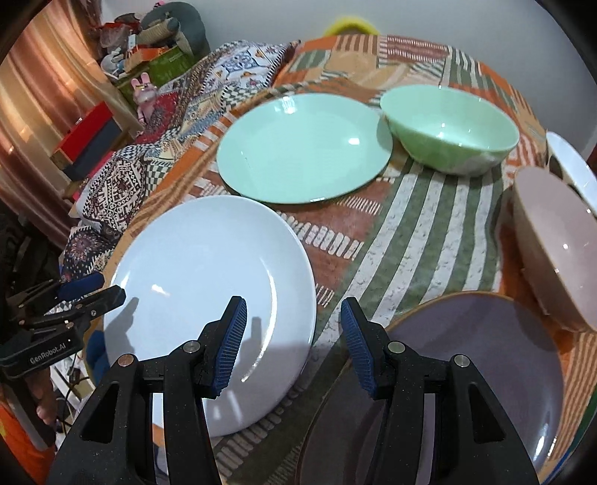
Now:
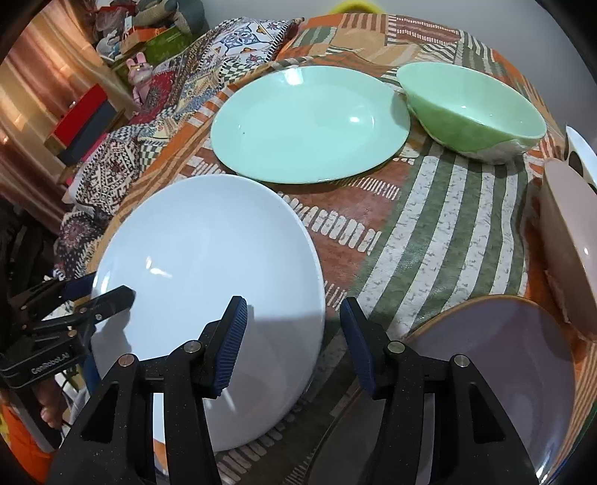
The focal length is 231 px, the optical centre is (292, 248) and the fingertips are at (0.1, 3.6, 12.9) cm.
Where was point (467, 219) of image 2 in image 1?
[441, 227]
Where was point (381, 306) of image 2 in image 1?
[364, 302]
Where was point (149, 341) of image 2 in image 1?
[149, 343]
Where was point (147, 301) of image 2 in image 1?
[149, 308]
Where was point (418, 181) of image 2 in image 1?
[397, 197]
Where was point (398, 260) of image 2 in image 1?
[378, 264]
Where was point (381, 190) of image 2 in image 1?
[365, 207]
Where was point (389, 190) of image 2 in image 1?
[371, 206]
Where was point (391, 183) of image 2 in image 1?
[373, 200]
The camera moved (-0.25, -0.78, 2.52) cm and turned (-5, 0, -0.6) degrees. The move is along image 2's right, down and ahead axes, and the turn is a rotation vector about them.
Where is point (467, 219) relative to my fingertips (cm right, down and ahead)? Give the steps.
Match in image 1: (441, 227)
Lens distortion: too large to triangulate
Depth ≈ 11.0 cm
Right of the camera ≈ 10.7 cm
Down from the camera ≈ -1.8 cm
From the fingertips = (right, down, depth) - fingertips = (10.7, -1.8, 11.0) - (0.1, 3.6, 12.9) = (10.6, -5.4, -1.9) cm
Between the fingers? no
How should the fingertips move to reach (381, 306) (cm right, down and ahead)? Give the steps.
Match in image 1: (364, 302)
Lens distortion: small
Corrected for the turn = (364, 302) rotated by (5, 0, 0.6) degrees = (362, 282)
Parallax in y = 282 - 306 = -24 px
Pixels from centre = 282 - 248 = 34 px
Depth = (focal length · move down - pixels from centre · move ahead) / parallax = (231 · (-0.78) - 34 · 2.52) / (-24) = (-180.18 - 85.68) / (-24) = -265.86 / (-24) = 11.1 cm
Right of the camera ≈ 4.7 cm
Down from the camera ≈ 3.1 cm
From the fingertips = (right, down, depth) - fingertips = (4.7, 3.1, 11.1) - (0.1, 3.6, 12.9) = (4.6, -0.5, -1.8) cm
Between the fingers? maybe
